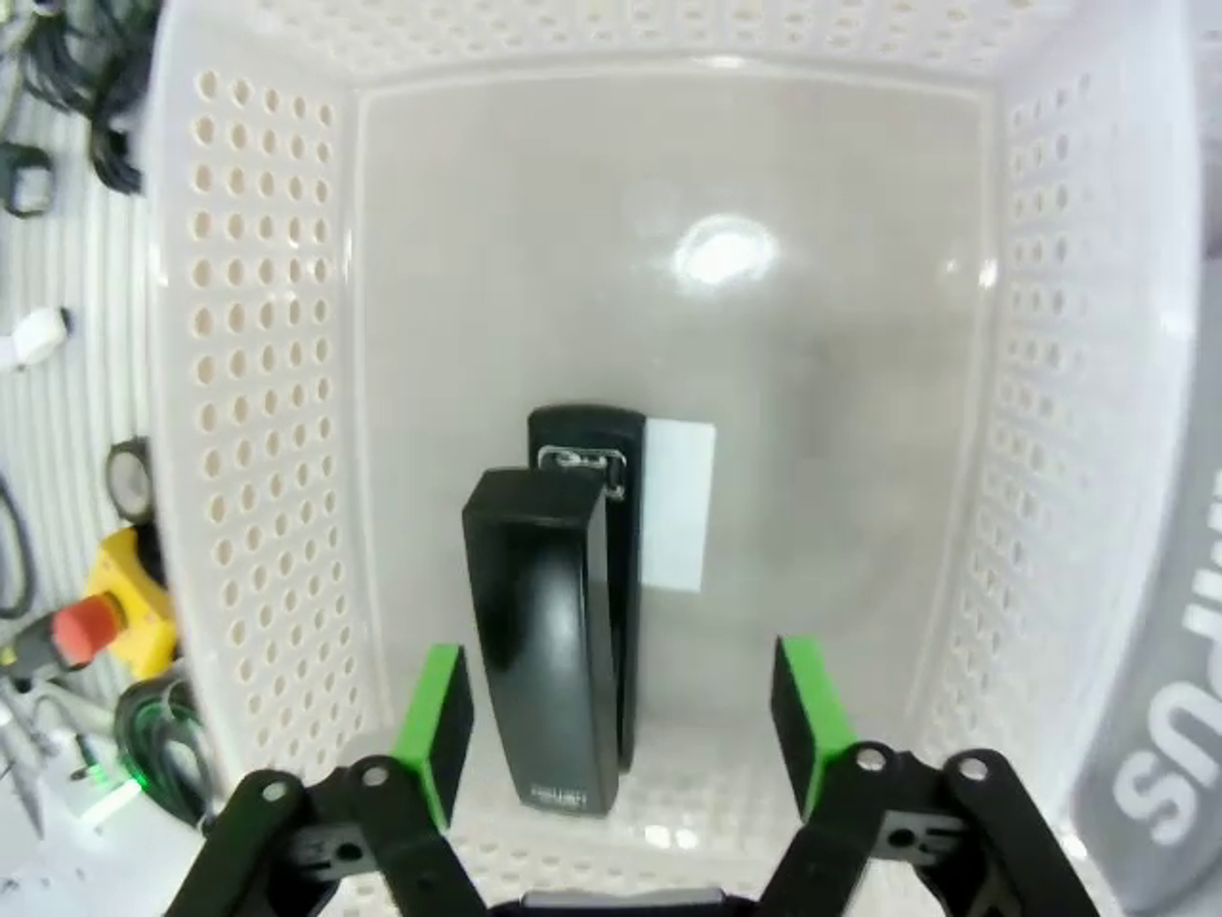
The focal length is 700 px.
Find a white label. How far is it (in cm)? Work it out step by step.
Position in the image: (676, 444)
Edges: (674, 589), (681, 421)
Apparent size = √((681 - 674)² + (589 - 421)²) = 168 px
Actual size ≈ 5.0 cm
Distance from the camera = focal length × actual size / apparent size = 700 × 5.0 / 168 = 20.8 cm
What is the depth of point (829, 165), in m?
0.162
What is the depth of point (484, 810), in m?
0.242
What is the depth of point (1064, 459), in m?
0.131
